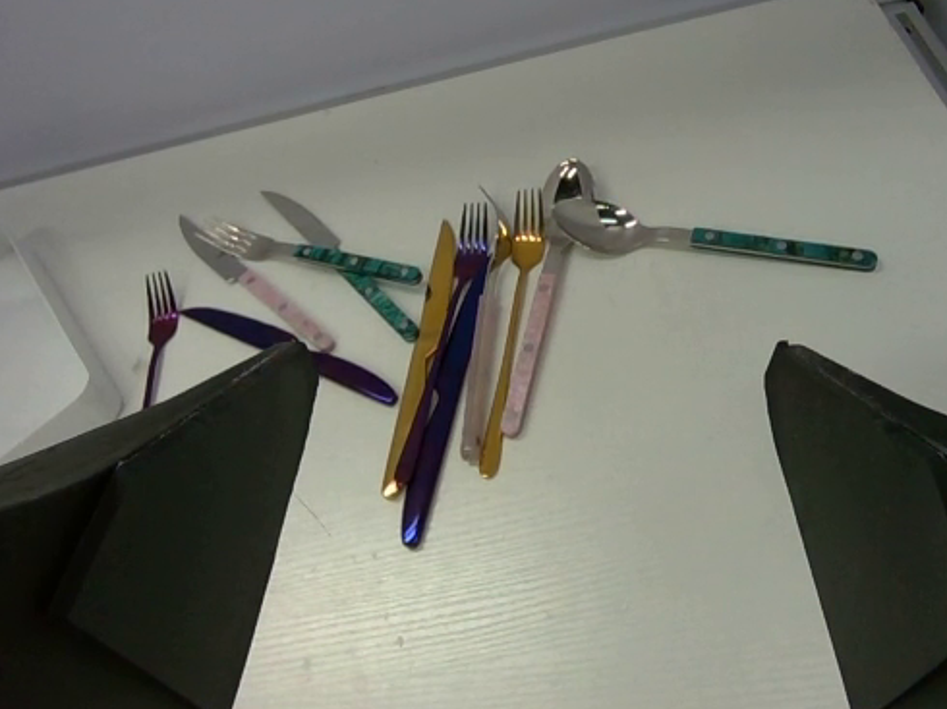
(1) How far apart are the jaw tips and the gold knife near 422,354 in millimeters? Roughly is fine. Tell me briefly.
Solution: Estimated at 363 mm.
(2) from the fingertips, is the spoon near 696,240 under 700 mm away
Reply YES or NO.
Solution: YES
